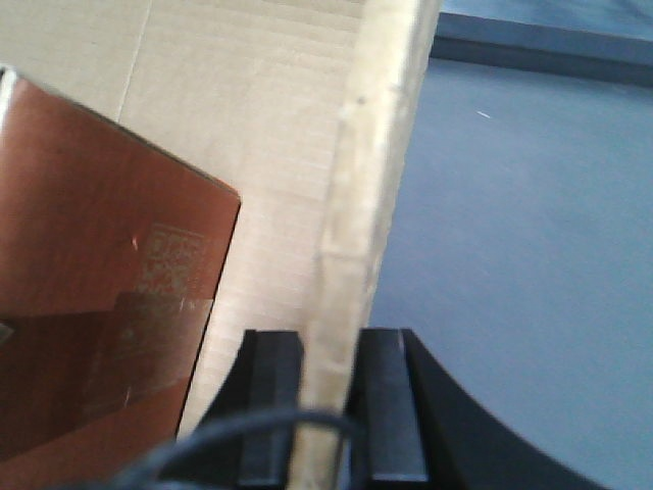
> please estimate depth for the cardboard wall located at (378, 153)
No need to be exact.
8 cm.
> Quick one: depth of point (299, 248)? No need to be exact.
26 cm, roughly.
> Determine the additional camera distance of point (256, 130) over point (63, 368). No need to be exact.
Just about 12 cm.
